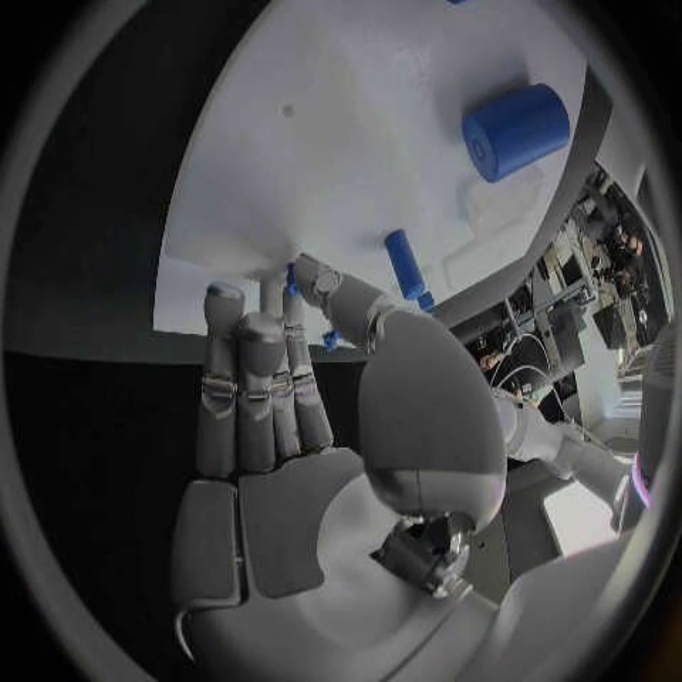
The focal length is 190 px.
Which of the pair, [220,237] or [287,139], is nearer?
[287,139]

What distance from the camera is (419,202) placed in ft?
0.368

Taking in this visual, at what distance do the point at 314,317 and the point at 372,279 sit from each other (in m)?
0.082

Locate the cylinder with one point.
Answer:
(515, 131)

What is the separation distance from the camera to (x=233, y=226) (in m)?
0.087

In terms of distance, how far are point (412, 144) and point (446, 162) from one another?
0.031m

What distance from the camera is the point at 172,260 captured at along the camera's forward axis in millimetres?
91

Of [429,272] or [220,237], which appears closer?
[220,237]

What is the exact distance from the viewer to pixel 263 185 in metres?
0.074

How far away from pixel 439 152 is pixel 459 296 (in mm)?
334

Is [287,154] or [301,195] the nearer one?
[287,154]

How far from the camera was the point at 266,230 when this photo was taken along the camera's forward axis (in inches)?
3.85

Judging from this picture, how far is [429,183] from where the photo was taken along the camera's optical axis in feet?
0.328

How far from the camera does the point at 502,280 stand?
1.109ft

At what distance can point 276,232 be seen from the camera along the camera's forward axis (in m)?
0.101

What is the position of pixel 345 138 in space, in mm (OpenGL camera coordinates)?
(5, 72, -67)

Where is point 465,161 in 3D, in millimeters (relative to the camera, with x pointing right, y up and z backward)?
(84, 92, -86)

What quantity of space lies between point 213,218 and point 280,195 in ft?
0.116

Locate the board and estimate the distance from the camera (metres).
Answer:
(355,128), 0.064 metres
